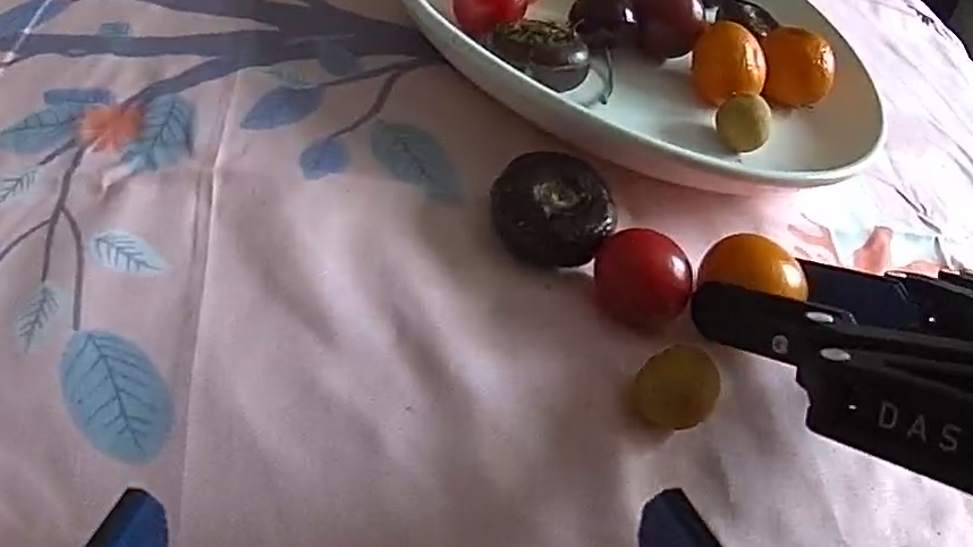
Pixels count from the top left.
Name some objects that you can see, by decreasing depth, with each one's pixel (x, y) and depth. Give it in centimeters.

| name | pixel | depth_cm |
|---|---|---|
| small yellow-brown fruit | [743, 121] | 25.1 |
| black oval fruit | [551, 52] | 23.8 |
| black oval fruit | [557, 210] | 21.1 |
| red tomato | [643, 278] | 19.5 |
| small yellow-brown fruit | [678, 387] | 17.7 |

